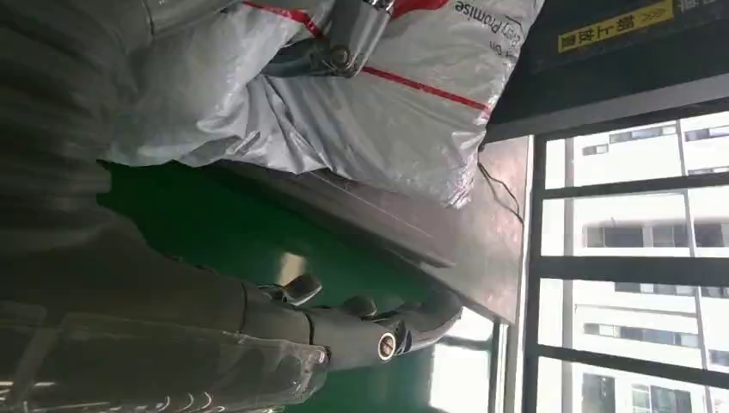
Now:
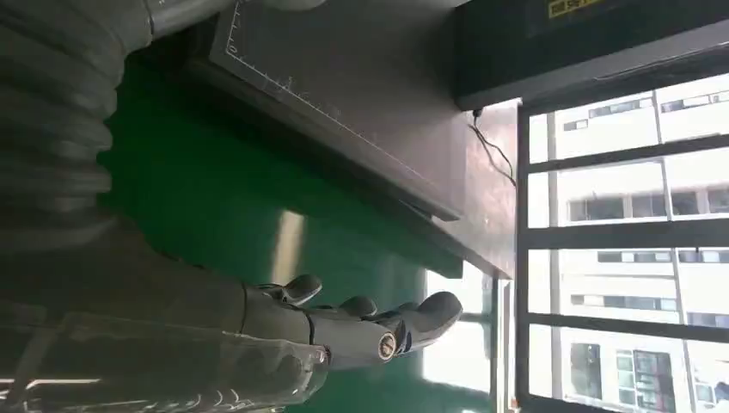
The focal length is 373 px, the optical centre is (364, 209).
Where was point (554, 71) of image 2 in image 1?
[563, 112]
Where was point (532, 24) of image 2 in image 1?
[540, 58]
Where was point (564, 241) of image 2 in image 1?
[578, 271]
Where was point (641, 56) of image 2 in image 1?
[663, 100]
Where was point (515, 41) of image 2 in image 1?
[521, 76]
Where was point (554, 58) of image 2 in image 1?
[564, 98]
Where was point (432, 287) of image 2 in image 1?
hidden
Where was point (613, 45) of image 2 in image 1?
[630, 87]
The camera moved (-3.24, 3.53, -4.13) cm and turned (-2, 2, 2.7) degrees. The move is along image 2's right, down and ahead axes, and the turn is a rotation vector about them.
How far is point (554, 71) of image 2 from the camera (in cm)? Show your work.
In image 1: (563, 112)
Lens distortion: small
Without the rotation = (563, 112) rotated by (2, -2, -2.7) degrees = (543, 91)
Disparity in y = 91 − 71 = 20 px
Pixels from centre = 91 − 209 = -118 px
Depth = (focal length × move down − pixels from centre × move ahead) / disparity = (373 × 3.53 − (-118) × (-4.13)) / 20 = (1316.69 − 487.34) / 20 = 829.35 / 20 = 41.5 cm
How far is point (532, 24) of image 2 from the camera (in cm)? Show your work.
In image 1: (540, 58)
Lens distortion: small
Without the rotation = (540, 58) rotated by (2, -2, -2.7) degrees = (519, 37)
Disparity in x = 519 − 532 = -13 px
Pixels from centre = 519 − 364 = 155 px
Depth = (focal length × move right − pixels from centre × move ahead) / disparity = (373 × (-3.24) − 155 × (-4.13)) / (-13) = (-1208.52 − (-640.15)) / (-13) = -568.37 / (-13) = 43.7 cm
